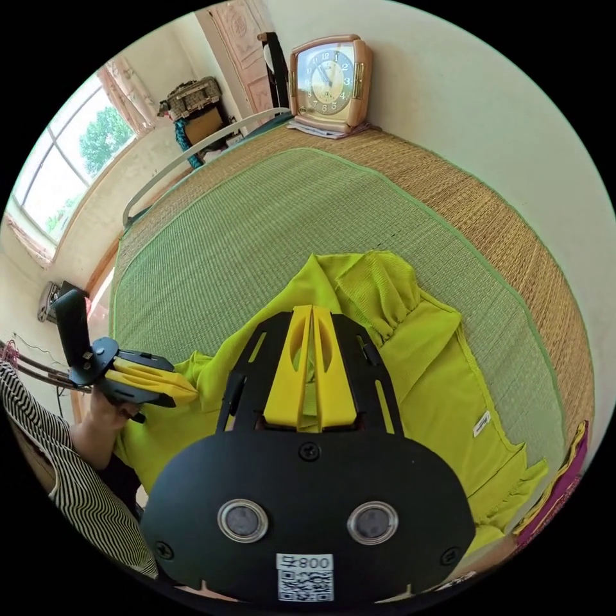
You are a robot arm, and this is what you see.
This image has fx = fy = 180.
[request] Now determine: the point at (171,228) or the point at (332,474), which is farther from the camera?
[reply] That would be the point at (171,228).
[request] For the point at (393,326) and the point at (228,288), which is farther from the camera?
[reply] My answer is the point at (228,288).
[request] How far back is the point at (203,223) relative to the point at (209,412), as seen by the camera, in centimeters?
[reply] The point at (203,223) sits 11.8 cm further back.
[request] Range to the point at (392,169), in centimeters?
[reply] 25.0 cm, roughly.
